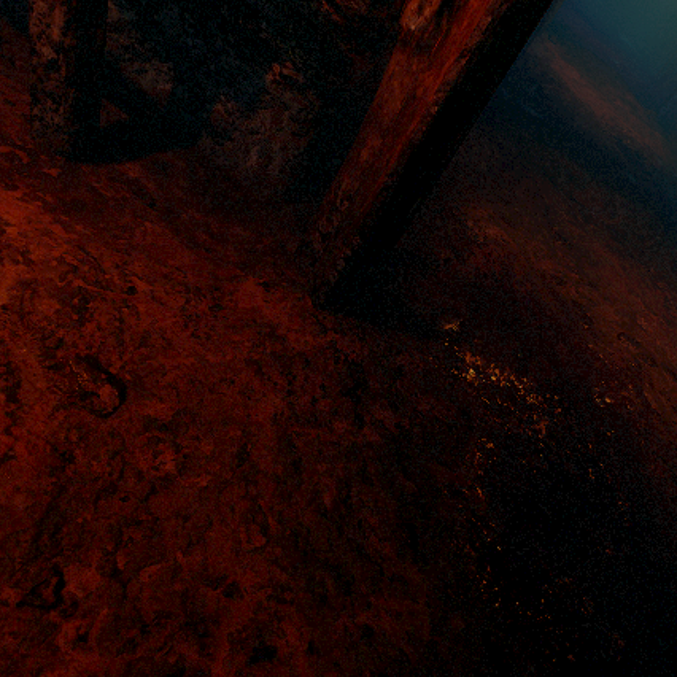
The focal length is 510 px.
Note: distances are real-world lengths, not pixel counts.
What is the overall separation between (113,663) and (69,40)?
2541mm

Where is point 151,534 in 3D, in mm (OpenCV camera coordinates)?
(-702, 749, 1915)

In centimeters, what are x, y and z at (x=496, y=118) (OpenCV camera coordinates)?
(209, -285, 685)

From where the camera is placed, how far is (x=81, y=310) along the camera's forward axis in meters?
2.31

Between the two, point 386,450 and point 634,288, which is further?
point 634,288

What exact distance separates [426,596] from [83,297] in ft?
6.50

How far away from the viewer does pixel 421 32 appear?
216 centimetres

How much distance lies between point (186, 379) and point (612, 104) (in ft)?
42.8

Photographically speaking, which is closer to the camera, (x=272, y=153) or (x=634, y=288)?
(x=272, y=153)

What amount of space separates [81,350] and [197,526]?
35.2 inches

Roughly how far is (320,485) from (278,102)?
7.81 feet

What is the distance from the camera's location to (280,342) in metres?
2.68

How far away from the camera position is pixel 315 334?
2.78 meters

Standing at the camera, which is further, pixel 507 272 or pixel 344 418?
pixel 507 272

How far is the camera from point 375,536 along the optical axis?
7.14ft

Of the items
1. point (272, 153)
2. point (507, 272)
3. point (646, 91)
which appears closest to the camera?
point (272, 153)

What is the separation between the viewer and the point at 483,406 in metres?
3.22

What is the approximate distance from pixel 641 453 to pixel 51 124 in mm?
4208

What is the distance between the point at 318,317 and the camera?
286 cm

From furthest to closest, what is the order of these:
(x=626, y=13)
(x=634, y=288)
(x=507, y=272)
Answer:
(x=626, y=13) → (x=634, y=288) → (x=507, y=272)

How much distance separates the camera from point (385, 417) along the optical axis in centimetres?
272

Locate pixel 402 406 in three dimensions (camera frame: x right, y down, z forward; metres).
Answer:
(0.37, 0.39, 2.84)

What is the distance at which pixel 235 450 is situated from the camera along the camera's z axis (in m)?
2.25
